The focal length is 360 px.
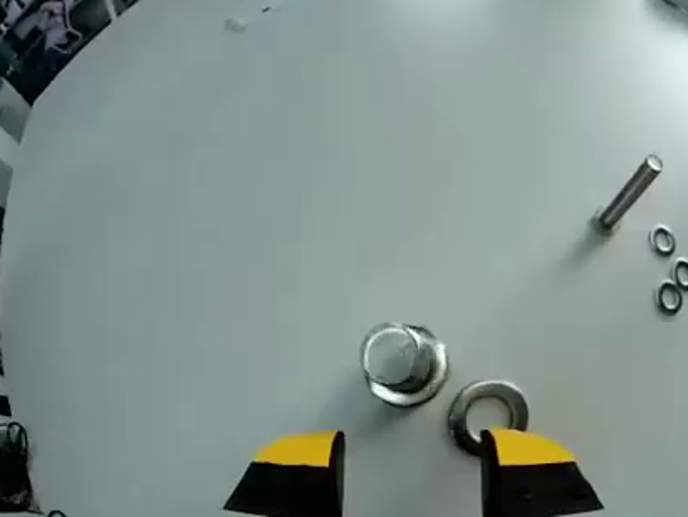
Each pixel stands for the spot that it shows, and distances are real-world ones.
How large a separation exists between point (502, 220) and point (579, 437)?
116mm

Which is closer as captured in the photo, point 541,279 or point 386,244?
point 541,279

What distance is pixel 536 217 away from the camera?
0.164m

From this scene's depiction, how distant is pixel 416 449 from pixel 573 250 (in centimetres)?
12.4

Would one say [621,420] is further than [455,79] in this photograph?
No

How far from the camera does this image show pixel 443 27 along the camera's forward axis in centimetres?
24.0

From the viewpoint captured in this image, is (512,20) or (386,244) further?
(512,20)

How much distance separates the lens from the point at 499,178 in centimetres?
17.7

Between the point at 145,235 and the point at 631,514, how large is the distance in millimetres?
342

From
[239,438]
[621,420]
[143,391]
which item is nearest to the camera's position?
[621,420]

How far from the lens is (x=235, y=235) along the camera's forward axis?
0.206 meters

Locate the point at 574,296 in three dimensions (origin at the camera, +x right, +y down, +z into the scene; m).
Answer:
(0.111, 0.018, 0.145)

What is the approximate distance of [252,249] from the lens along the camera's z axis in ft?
0.653

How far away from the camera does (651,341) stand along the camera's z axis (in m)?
0.124

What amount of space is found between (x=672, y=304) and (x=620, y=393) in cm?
5.9

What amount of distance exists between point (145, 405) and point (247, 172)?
0.529 ft

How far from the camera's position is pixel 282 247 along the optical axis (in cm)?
19.4

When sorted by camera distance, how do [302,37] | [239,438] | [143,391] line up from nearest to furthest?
[239,438] < [143,391] < [302,37]

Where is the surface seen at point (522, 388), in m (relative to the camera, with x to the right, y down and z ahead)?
(0.079, 0.059, 0.137)

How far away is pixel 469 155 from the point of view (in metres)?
0.187

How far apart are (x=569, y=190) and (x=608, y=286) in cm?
5.8

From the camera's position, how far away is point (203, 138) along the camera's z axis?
9.85 inches

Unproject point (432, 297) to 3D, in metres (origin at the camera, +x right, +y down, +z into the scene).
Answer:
(0.041, 0.019, 0.164)
